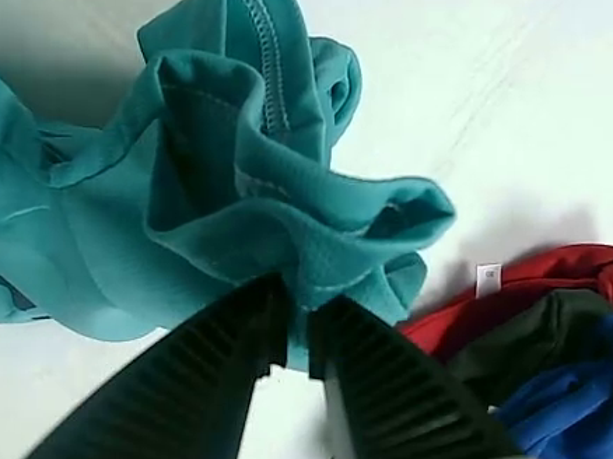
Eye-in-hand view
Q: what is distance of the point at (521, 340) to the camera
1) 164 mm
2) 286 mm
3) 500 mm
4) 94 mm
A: 2)
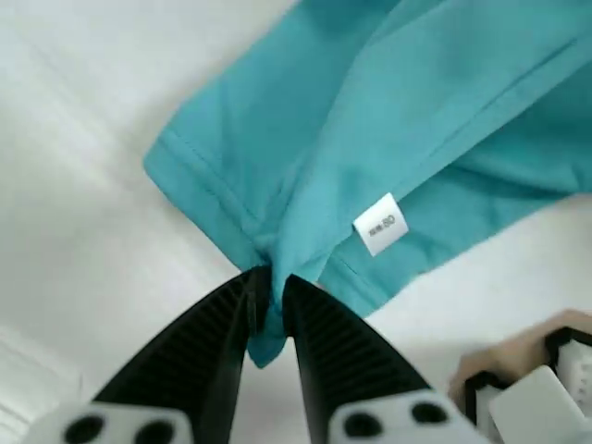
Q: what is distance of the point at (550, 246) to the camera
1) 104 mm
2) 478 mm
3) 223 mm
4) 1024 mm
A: 3)
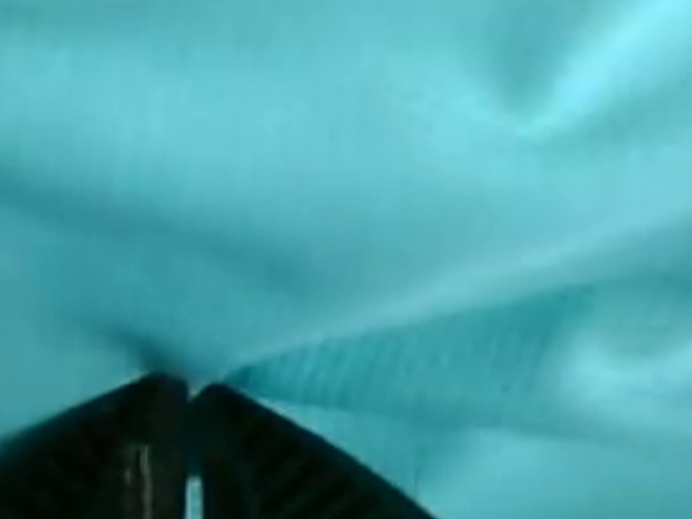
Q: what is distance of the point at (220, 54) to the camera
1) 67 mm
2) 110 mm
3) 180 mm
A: 2)
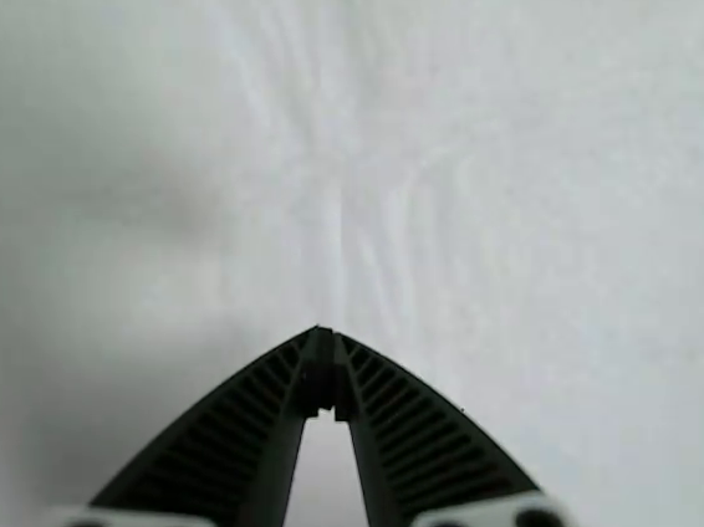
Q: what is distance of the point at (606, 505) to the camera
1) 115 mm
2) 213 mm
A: 2)
